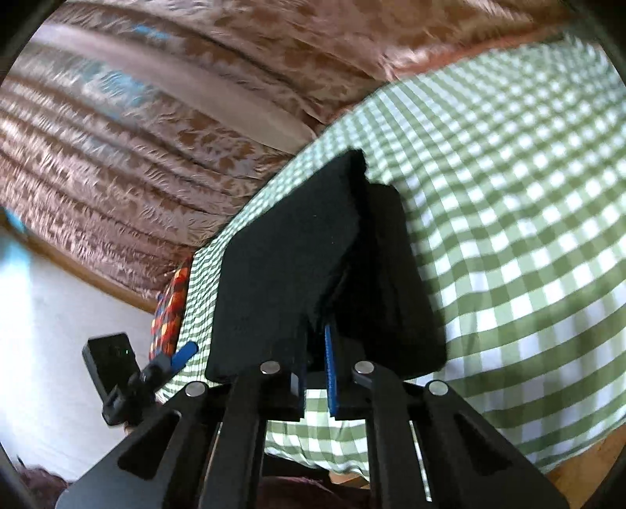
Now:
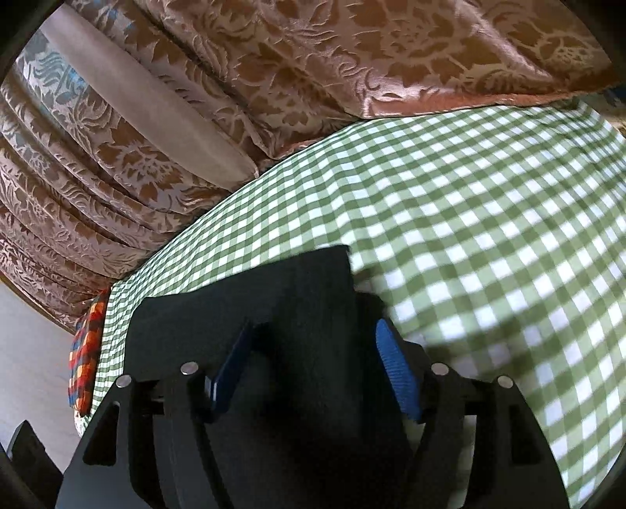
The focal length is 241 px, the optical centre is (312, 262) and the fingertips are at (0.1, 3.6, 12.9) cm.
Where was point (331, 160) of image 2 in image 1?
[369, 118]
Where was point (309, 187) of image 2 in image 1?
[356, 140]
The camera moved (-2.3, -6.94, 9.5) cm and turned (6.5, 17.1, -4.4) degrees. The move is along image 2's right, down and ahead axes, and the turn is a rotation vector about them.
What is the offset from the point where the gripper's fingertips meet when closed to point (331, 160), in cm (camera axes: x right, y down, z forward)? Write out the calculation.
Same point in image 1: (369, 118)
Lens distortion: too large to triangulate
Depth by eye: about 31.3 cm
Right of the camera: about 2.7 cm
Down from the camera: about -14.1 cm
From the fingertips = (right, down, depth) - fingertips = (2.7, -14.1, 31.3) - (0.1, 3.6, 12.9) = (2.6, -17.7, 18.4) cm
If I closed now, would that point be between the fingertips? no
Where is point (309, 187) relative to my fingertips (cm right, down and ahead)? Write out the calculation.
Same point in image 1: (356, 140)
Lens distortion: too large to triangulate
Depth by eye: about 30.8 cm
Right of the camera: about -0.4 cm
Down from the camera: about -9.9 cm
From the fingertips = (right, down, depth) - fingertips = (-0.4, -9.9, 30.8) - (0.1, 3.6, 12.9) = (-0.5, -13.5, 17.9) cm
If I closed now, would that point be between the fingertips? no
